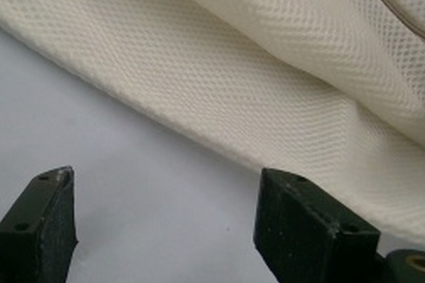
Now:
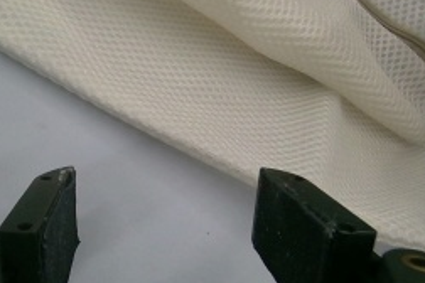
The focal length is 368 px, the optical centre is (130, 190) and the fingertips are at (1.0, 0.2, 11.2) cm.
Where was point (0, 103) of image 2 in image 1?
[31, 100]
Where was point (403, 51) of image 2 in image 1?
out of view
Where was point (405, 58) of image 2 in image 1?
out of view
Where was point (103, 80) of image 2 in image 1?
[131, 78]
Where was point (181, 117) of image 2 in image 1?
[206, 115]
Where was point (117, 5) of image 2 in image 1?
[141, 8]
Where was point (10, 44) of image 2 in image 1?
[43, 43]
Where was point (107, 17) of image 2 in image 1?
[132, 20]
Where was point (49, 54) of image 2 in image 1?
[80, 53]
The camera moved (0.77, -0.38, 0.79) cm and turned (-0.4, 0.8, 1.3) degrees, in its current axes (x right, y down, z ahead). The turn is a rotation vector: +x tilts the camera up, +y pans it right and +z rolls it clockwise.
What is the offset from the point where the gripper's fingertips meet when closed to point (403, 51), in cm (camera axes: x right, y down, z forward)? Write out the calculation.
Match in image 1: out of view, so can't triangulate
Depth by eye ≈ 23.0 cm
Right of the camera ≈ 17.4 cm
Down from the camera ≈ -8.8 cm
Offset = (right, down, depth) − fingertips = (17.4, -8.8, 23.0) − (1.0, 0.2, 11.2) = (16.4, -9.0, 11.8) cm
Is that point where the fingertips would close? no
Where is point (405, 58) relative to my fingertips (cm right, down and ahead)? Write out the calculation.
Match in image 1: out of view, so can't triangulate
Depth by eye ≈ 22.9 cm
Right of the camera ≈ 17.4 cm
Down from the camera ≈ -8.4 cm
Offset = (right, down, depth) − fingertips = (17.4, -8.4, 22.9) − (1.0, 0.2, 11.2) = (16.4, -8.6, 11.7) cm
Is that point where the fingertips would close? no
